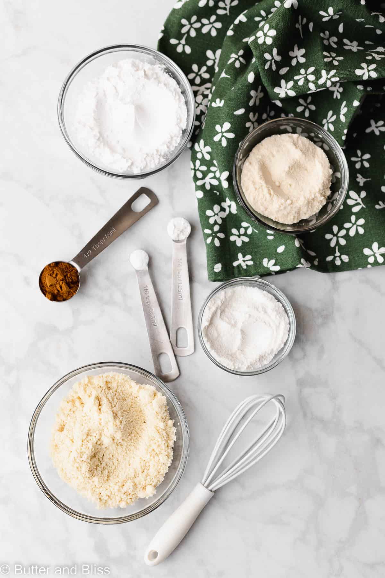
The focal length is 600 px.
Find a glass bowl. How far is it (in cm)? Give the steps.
Pixel: (69, 493)
Edge pixels: (29, 457), (188, 440)
Span in pixels = sqrt((188 - 29)**2 + (457 - 440)**2) = 160 px
Actual span ~ 11.7 cm
Depth = focal length * actual span / span in pixels = 600 * 11.7 / 160 = 43.9 cm
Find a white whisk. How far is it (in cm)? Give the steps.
Pixel: (221, 478)
Edge pixels: (148, 565), (279, 395)
Span in pixels = sqrt((279 - 148)**2 + (565 - 395)**2) = 215 px
Actual span ~ 16.2 cm
Depth = focal length * actual span / span in pixels = 600 * 16.2 / 215 = 45.2 cm
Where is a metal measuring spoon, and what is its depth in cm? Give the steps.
Pixel: (180, 286)
Edge pixels: (178, 216), (182, 355)
Span in pixels = sqrt((182 - 178)**2 + (355 - 216)**2) = 139 px
Actual span ~ 10.6 cm
Depth = focal length * actual span / span in pixels = 600 * 10.6 / 139 = 45.8 cm
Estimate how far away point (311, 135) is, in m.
0.45
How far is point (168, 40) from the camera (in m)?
0.45
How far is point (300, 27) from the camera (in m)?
0.42
